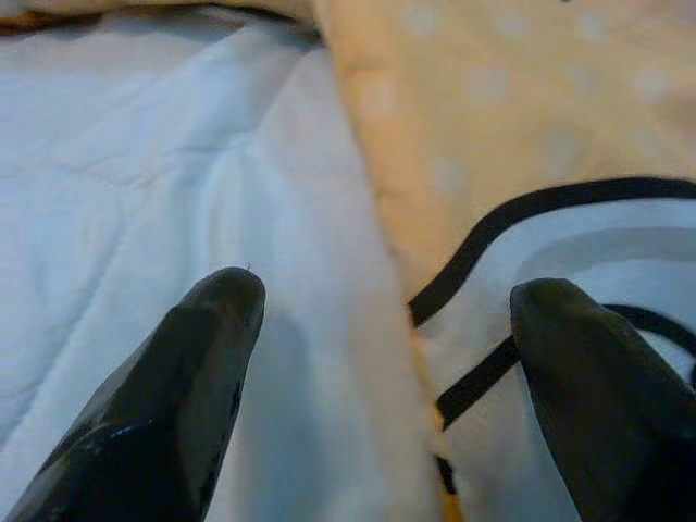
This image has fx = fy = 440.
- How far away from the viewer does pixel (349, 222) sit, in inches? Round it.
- 5 in.
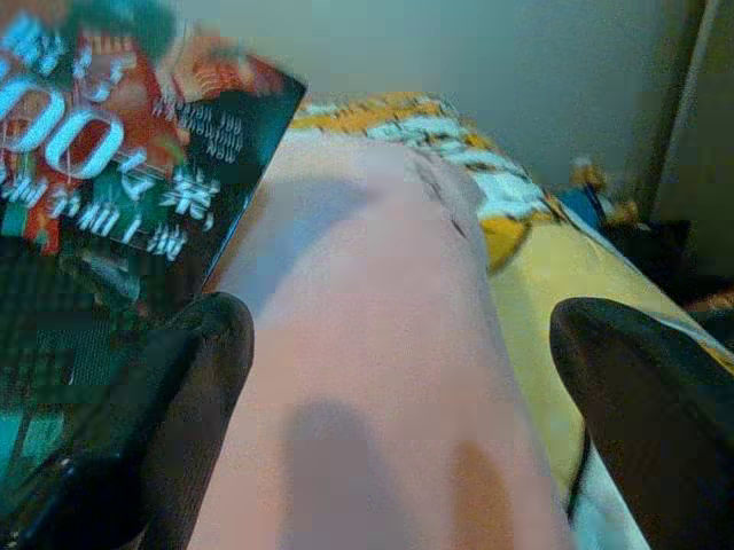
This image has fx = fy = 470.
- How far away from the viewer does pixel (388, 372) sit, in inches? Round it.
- 6 in.
